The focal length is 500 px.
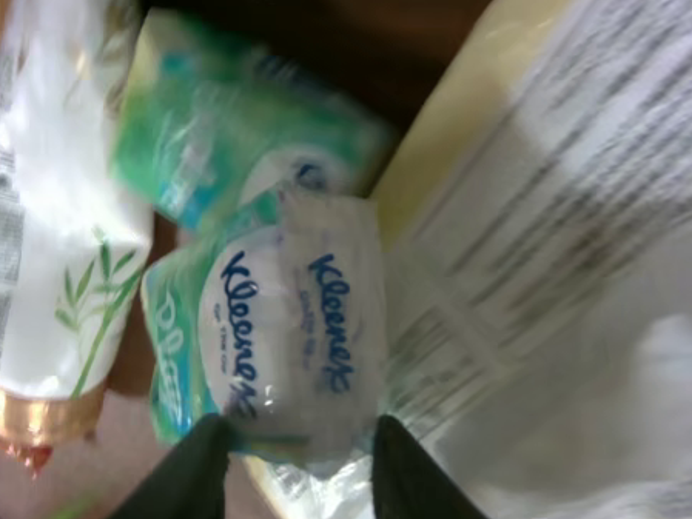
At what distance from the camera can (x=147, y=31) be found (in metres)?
0.129

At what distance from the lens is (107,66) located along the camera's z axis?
134mm

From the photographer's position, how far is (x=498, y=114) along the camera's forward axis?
0.325ft

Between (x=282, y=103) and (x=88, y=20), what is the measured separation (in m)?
0.058

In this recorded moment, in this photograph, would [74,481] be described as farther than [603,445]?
Yes

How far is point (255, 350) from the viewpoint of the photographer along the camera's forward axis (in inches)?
3.50

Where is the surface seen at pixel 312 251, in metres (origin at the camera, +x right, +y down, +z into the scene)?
(-0.006, -0.001, 0.092)

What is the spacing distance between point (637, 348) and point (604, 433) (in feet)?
0.048

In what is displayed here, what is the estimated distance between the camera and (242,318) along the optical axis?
9.0 centimetres

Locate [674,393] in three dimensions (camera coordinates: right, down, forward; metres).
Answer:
(0.048, 0.020, 0.078)

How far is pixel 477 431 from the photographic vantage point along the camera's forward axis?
0.098m

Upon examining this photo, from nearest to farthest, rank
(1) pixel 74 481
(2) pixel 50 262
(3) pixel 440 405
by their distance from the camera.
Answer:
(3) pixel 440 405
(2) pixel 50 262
(1) pixel 74 481

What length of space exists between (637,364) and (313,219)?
2.26 inches

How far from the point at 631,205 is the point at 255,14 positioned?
0.114 meters

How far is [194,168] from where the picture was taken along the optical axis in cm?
12.9

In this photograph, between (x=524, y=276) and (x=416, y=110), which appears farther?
(x=416, y=110)

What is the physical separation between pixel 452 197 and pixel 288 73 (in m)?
0.059

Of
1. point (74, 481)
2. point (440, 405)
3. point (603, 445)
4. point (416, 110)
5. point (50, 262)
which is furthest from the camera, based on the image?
point (74, 481)

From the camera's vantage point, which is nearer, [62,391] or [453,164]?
[453,164]

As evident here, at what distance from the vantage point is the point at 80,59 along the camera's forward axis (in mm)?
131

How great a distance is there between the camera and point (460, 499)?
2.55 inches

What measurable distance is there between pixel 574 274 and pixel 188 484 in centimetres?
7.4

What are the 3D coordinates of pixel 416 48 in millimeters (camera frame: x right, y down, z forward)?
(18, -54, 130)
